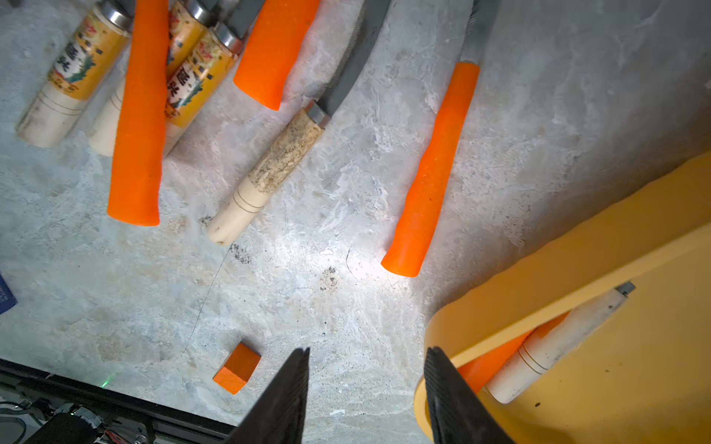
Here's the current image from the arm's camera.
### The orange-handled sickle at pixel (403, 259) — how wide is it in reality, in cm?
2.1cm

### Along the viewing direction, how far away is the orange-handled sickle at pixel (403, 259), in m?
0.193m

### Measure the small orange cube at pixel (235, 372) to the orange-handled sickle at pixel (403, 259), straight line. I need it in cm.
21.0cm

